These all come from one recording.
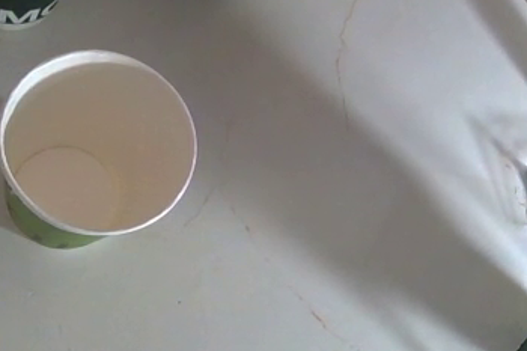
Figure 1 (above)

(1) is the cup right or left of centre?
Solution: left
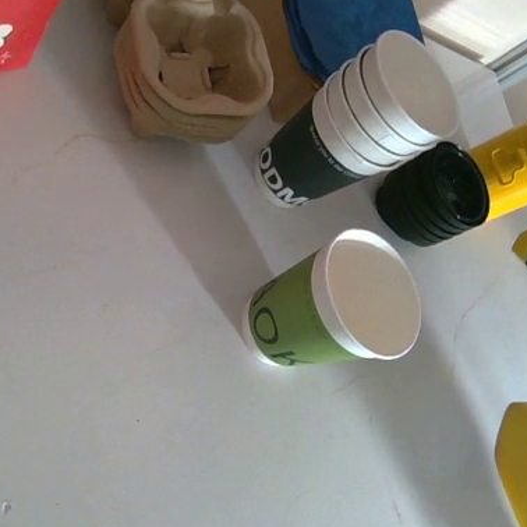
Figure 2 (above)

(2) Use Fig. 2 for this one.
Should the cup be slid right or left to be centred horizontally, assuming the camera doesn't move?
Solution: left
